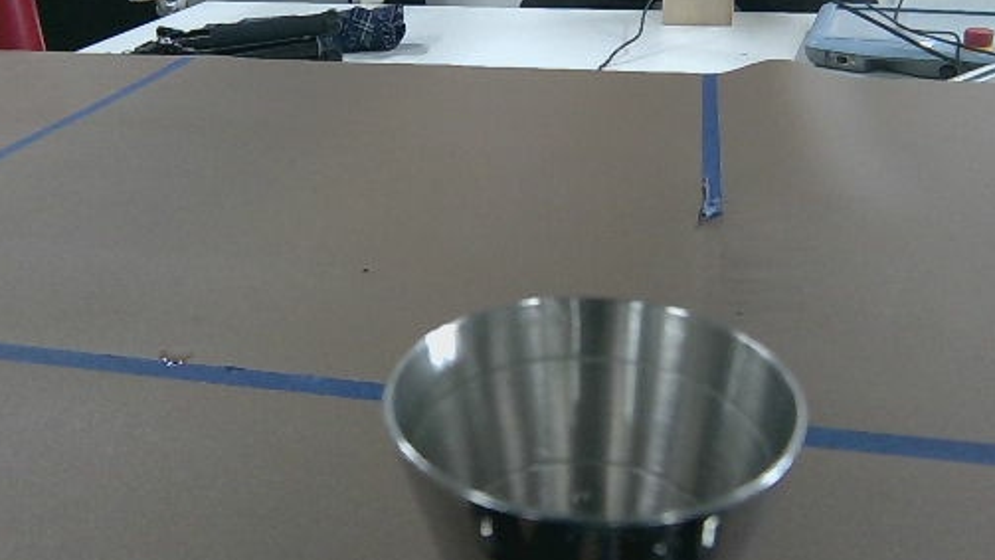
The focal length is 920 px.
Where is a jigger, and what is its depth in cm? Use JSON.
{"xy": [592, 444], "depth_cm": 24.5}
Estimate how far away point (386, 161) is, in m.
0.511
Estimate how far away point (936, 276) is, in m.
0.377
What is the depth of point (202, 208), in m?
0.457
